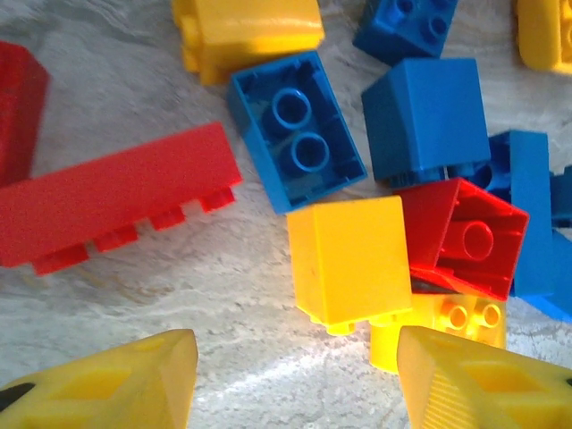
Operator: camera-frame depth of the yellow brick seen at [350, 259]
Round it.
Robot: About 11 cm from the camera.
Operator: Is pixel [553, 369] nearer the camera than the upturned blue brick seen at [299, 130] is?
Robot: Yes
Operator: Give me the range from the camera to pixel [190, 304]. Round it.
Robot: Roughly 13 cm from the viewpoint.
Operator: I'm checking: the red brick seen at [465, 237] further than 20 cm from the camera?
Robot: No
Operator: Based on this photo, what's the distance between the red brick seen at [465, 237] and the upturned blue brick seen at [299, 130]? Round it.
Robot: approx 7 cm
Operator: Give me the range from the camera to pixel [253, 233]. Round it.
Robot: About 13 cm from the camera.
